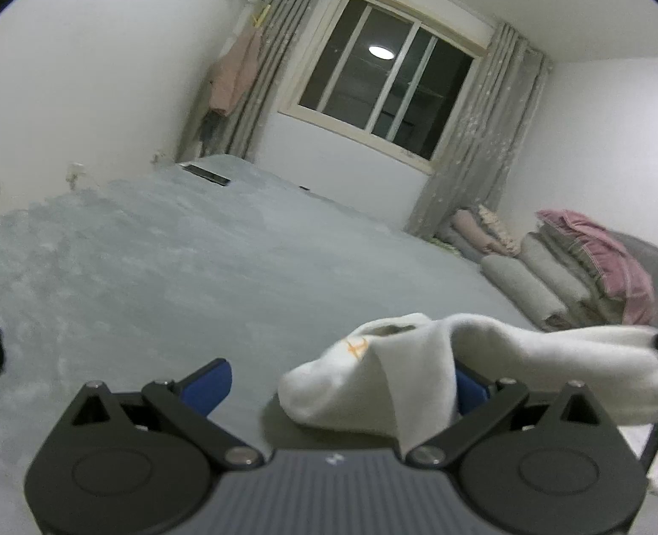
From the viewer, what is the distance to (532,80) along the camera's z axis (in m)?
2.106

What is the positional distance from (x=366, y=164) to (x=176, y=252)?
225.7 centimetres

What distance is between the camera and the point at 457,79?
2383 millimetres

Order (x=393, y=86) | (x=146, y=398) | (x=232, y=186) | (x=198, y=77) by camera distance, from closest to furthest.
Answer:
(x=146, y=398), (x=232, y=186), (x=198, y=77), (x=393, y=86)

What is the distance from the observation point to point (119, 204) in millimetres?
504

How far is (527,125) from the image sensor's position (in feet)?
7.539

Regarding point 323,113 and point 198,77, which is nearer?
point 198,77

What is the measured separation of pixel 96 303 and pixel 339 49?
274.6 centimetres

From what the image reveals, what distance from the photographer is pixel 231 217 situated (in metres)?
0.714

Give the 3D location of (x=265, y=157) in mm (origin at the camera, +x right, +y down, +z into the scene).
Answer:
(-501, -879, 2394)

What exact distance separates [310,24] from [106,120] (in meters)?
1.787

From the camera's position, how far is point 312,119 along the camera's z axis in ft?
7.724

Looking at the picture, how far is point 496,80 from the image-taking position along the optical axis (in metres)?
2.155

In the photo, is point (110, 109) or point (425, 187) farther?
point (425, 187)

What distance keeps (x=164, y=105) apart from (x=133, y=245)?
172.9 cm

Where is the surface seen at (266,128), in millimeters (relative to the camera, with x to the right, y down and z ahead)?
(-492, -1109, 2319)

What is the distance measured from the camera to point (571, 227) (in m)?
1.057

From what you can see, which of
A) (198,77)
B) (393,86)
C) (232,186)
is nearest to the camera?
(232,186)

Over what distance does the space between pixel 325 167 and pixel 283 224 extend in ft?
5.873

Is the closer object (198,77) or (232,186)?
(232,186)

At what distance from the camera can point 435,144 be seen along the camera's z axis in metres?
2.625

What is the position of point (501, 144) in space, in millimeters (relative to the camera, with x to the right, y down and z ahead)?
(1498, -1111, 2350)

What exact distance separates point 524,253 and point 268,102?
6.610 ft
